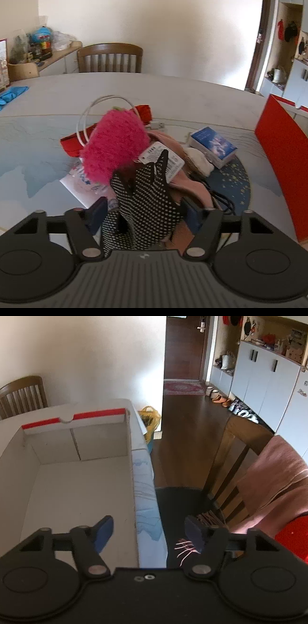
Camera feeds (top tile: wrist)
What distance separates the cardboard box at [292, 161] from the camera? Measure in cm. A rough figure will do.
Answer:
Somewhere near 23 centimeters.
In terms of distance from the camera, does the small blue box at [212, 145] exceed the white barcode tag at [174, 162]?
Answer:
yes
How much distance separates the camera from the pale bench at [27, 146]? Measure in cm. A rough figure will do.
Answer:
It's 29 centimeters away.
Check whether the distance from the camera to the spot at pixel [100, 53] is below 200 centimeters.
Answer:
yes
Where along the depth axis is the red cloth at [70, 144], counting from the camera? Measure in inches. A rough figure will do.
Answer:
10 inches.
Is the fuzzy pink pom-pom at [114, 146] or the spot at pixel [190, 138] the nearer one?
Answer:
That would be the fuzzy pink pom-pom at [114, 146].
